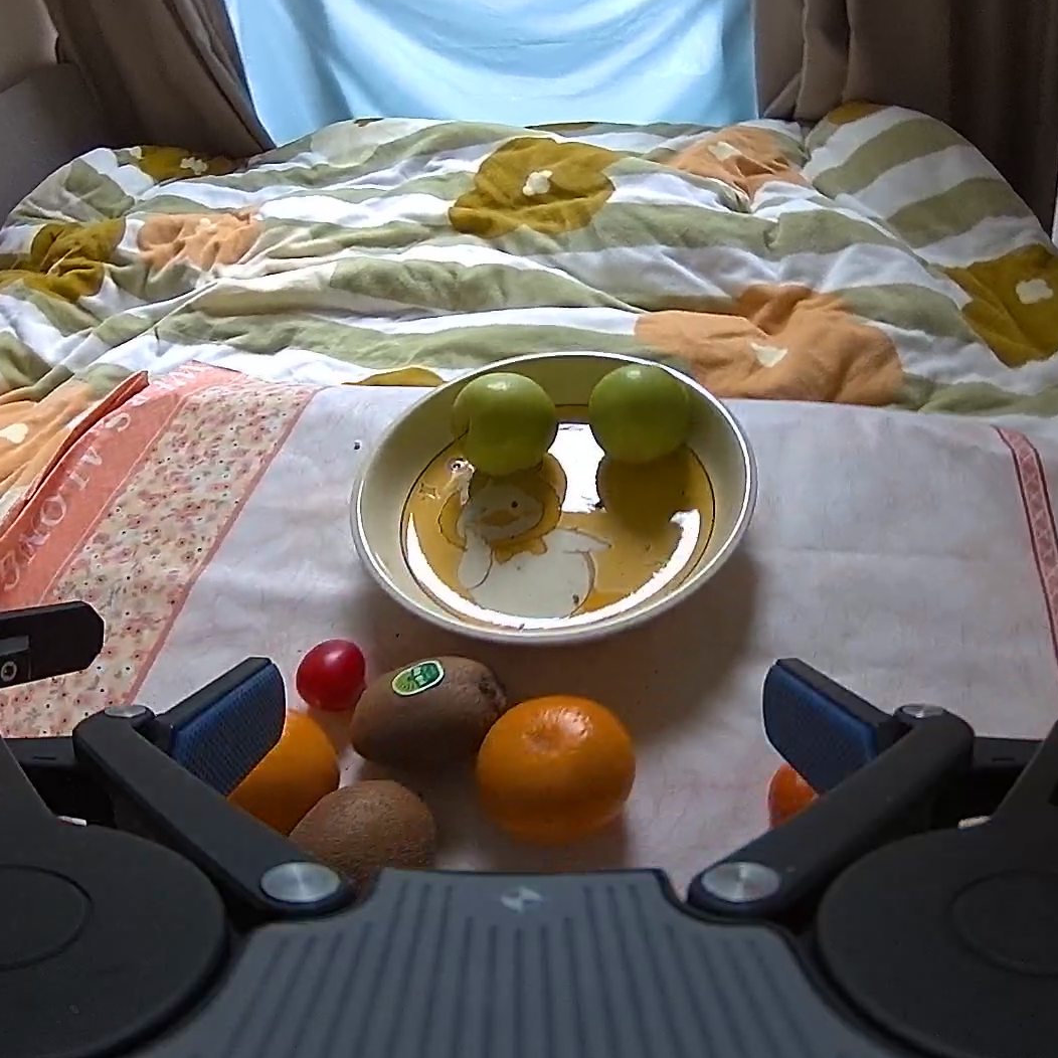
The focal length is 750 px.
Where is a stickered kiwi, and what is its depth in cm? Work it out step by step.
Pixel: (430, 694)
Edges: (411, 662), (442, 768)
Apparent span = √((442 - 411)² + (768 - 662)²) = 110 px
Actual span ≈ 4.5 cm
Distance from the camera = focal length · actual span / apparent span = 750 · 4.5 / 110 = 30.7 cm
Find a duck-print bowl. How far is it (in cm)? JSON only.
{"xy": [727, 511], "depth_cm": 35.2}
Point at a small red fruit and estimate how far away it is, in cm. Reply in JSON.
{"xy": [332, 673], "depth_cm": 31.8}
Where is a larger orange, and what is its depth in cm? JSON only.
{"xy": [553, 766], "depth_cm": 25.1}
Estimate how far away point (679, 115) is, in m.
1.402
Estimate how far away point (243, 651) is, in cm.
35.8
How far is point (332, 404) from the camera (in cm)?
49.4
